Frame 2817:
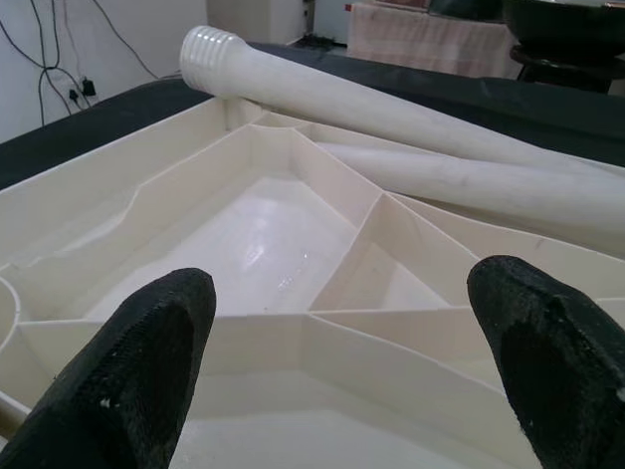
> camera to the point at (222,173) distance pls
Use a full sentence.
The depth of the point at (222,173) is 26.9 cm.
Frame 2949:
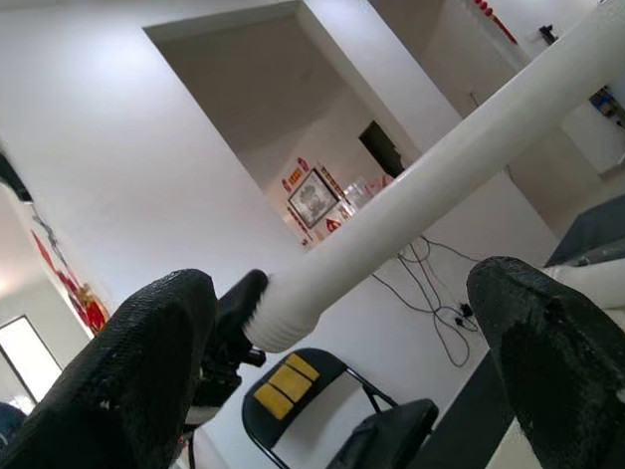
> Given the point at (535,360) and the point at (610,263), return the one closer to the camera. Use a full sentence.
Between the point at (535,360) and the point at (610,263), the one that comes first in depth is the point at (535,360).
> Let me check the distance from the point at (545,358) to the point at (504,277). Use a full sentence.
Taking depth into account, the point at (545,358) and the point at (504,277) are 1.9 cm apart.
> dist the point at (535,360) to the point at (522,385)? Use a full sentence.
The vector from the point at (535,360) to the point at (522,385) has a length of 0.7 cm.
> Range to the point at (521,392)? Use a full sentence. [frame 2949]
From where the picture was taken, the point at (521,392) is about 7.7 cm away.
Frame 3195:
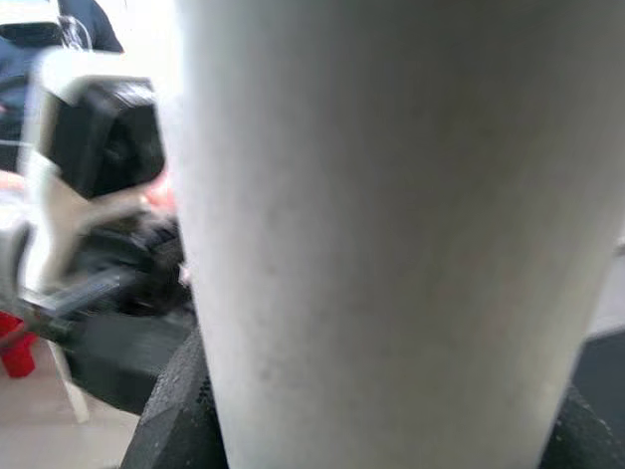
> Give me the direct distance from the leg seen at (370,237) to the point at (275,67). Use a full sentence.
The distance of the leg seen at (370,237) from the point at (275,67) is about 2.0 cm.
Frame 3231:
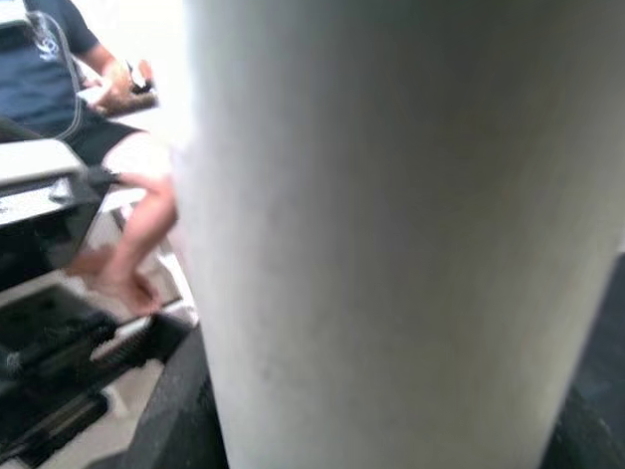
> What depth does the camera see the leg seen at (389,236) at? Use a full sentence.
From the lens, the leg seen at (389,236) is about 4.4 cm away.
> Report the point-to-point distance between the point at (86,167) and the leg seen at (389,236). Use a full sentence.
distance from the point at (86,167) to the leg seen at (389,236) is roughly 12.8 cm
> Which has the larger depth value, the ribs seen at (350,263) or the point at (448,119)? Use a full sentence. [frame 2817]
Of the ribs seen at (350,263) and the point at (448,119), the one sitting further away is the point at (448,119).
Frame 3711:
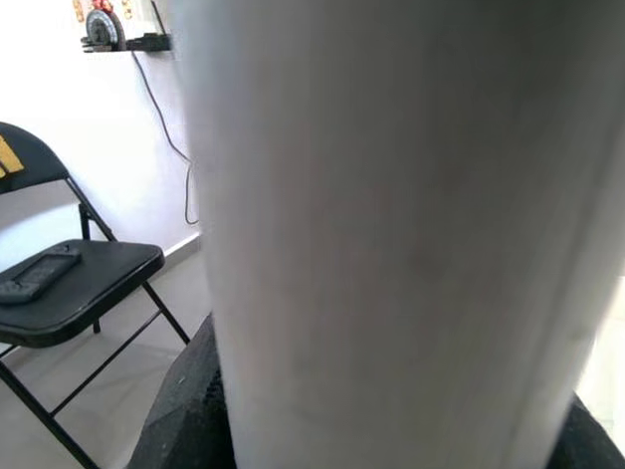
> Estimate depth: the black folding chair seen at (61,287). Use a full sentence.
The camera is separated from the black folding chair seen at (61,287) by 84.1 cm.
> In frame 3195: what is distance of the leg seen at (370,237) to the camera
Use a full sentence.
The z-distance from the camera to the leg seen at (370,237) is 4.3 cm.
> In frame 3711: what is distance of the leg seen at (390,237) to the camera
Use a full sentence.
The leg seen at (390,237) lies at roughly 4.7 cm from the camera.
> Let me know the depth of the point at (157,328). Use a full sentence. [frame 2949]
As far as I can tell, the point at (157,328) is 7.2 cm from the camera.
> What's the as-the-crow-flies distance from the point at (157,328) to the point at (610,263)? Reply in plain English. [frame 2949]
Straight-line distance, the point at (157,328) to the point at (610,263): 38.6 cm.
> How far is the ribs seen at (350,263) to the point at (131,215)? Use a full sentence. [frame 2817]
The ribs seen at (350,263) and the point at (131,215) are 11.9 cm apart.
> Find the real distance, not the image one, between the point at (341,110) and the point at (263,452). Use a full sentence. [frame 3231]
A string stretched from the point at (341,110) to the point at (263,452) would measure 5.1 cm.
